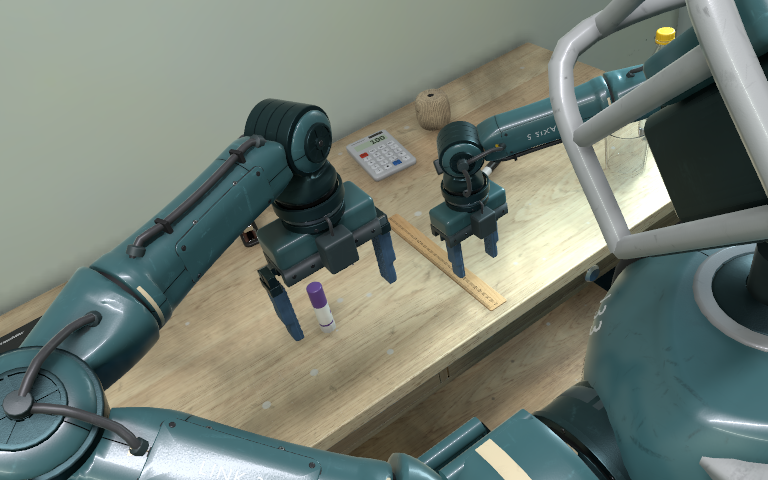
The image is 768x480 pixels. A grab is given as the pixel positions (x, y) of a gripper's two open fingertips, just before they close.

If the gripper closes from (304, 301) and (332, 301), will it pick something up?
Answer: Yes

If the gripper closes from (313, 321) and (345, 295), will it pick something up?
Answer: No

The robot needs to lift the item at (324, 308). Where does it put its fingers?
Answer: [[304, 306], [332, 295]]

